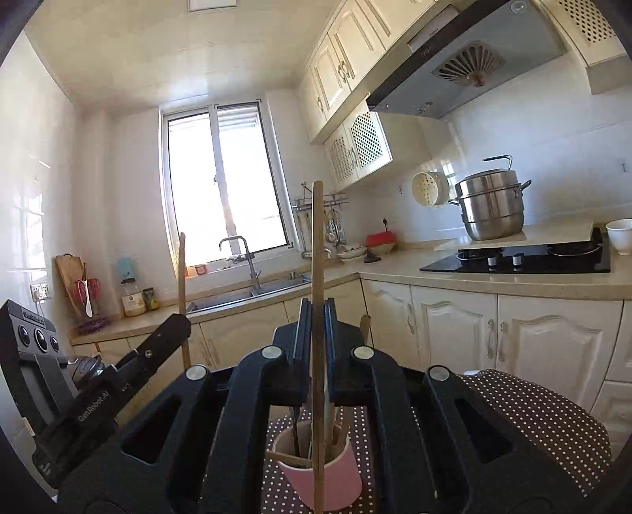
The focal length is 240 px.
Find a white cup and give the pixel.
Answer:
[620,235]

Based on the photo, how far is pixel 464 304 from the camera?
67.3cm

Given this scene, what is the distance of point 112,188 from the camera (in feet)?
4.329

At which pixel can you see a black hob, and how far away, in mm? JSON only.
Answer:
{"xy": [518, 261], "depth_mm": 553}

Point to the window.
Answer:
(225, 186)

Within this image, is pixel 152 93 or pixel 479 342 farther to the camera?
pixel 152 93

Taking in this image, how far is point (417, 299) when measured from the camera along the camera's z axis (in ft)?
2.957

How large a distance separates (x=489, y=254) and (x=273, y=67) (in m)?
1.885

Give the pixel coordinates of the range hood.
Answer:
(474,59)

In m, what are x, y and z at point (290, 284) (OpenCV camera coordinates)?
(-0.166, 0.252, 1.485)

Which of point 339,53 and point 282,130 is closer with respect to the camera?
point 339,53

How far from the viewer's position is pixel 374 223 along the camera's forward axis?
2.016 metres

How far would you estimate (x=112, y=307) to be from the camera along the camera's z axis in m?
1.140

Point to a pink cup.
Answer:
[332,475]

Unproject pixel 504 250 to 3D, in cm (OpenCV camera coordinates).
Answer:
(65.2, 2.3, 66.8)

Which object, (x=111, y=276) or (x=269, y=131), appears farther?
(x=269, y=131)

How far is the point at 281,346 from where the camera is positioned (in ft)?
0.284

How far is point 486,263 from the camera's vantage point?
0.727 meters

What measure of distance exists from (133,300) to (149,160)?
1.036 meters

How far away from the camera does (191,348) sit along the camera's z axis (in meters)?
0.989

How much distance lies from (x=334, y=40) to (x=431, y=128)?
0.837 m

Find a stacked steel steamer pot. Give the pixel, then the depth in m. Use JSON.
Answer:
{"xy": [492, 206], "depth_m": 0.711}

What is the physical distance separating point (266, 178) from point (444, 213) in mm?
1356
